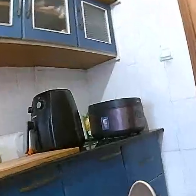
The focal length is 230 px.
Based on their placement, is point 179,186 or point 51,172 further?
point 179,186

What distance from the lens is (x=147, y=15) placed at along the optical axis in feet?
4.664

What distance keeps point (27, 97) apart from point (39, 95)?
0.294 meters

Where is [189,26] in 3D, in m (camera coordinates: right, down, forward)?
(0.499, -0.438, 1.217)

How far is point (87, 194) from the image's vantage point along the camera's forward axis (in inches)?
32.96

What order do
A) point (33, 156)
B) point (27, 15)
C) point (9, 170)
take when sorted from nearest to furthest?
1. point (9, 170)
2. point (33, 156)
3. point (27, 15)

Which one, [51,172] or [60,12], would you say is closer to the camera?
[51,172]

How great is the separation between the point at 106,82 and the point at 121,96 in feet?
0.531

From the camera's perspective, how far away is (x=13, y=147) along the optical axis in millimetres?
1169

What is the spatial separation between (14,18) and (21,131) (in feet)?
1.992

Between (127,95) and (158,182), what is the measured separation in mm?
604

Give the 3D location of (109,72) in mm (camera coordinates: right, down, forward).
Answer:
(75, -183, 1619)

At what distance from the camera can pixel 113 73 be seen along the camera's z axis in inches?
62.79

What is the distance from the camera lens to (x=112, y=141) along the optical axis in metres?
1.049

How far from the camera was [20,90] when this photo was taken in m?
1.305

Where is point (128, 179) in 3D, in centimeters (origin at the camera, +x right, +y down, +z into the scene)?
(14.4, 39.3, 104.5)

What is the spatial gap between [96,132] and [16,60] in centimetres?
61.8

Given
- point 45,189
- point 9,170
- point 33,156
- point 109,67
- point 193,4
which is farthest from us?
point 109,67

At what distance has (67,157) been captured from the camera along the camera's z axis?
78.6 centimetres

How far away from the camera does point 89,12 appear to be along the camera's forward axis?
1419 mm

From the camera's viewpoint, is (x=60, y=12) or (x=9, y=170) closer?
(x=9, y=170)

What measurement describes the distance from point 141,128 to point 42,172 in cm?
69.3

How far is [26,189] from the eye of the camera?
2.152 ft
